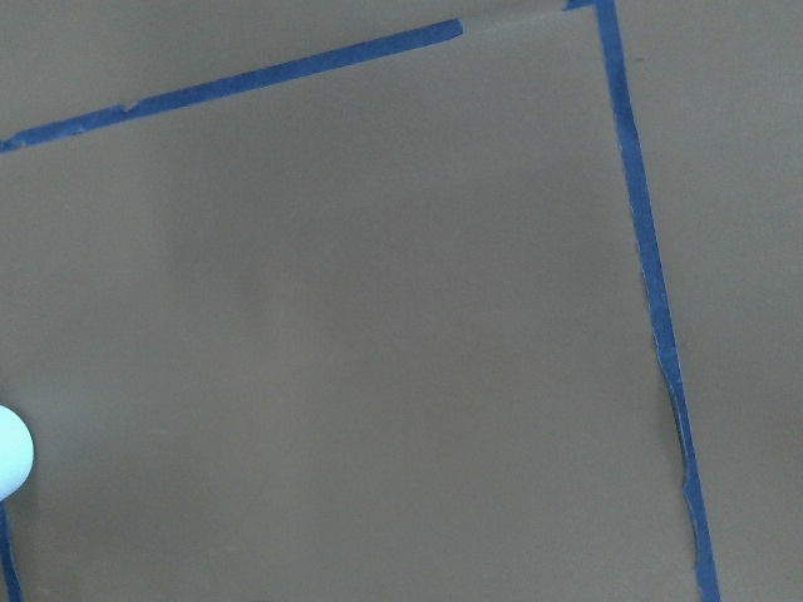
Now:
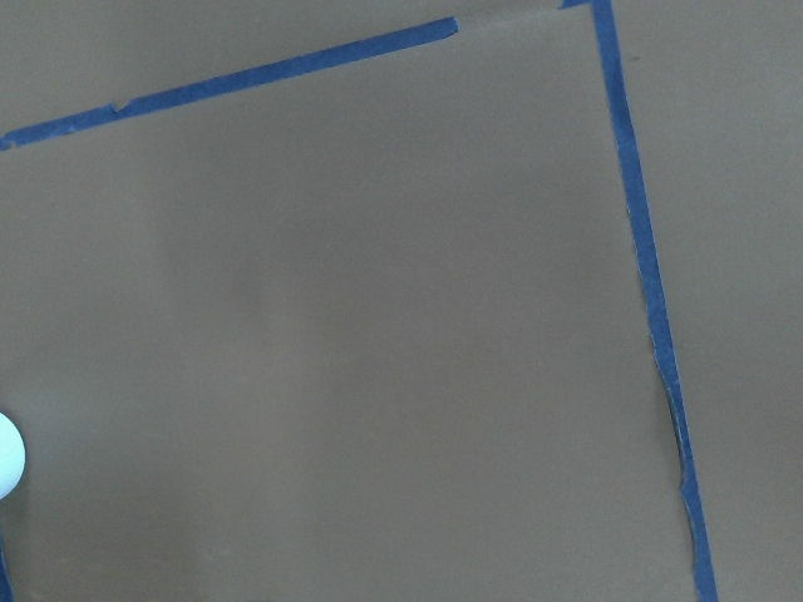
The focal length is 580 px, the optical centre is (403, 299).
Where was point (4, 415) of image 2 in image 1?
[13, 412]
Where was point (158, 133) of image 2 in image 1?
[166, 133]
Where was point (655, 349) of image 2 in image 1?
[658, 348]
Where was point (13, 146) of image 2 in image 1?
[22, 145]
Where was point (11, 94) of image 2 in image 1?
[22, 95]
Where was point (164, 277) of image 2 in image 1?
[172, 276]
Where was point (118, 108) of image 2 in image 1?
[127, 108]
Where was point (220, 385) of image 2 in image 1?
[226, 382]
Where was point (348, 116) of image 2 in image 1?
[353, 116]
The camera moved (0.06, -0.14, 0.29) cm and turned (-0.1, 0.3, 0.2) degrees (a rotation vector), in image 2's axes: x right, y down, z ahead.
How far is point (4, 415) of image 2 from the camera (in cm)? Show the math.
Match in image 1: (13, 412)
Lens distortion: small
Without the rotation = (13, 412) rotated by (0.1, -0.3, -0.2) degrees = (9, 413)
Disparity in x = 9 - 4 = 5 px, too small to triangulate
Estimated depth: about 33.9 cm
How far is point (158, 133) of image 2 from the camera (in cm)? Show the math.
Match in image 1: (166, 133)
Lens distortion: small
Without the rotation = (166, 133) rotated by (0.1, -0.3, -0.2) degrees = (162, 132)
Disparity in x = 162 - 158 = 4 px, too small to triangulate
Estimated depth: about 32.3 cm
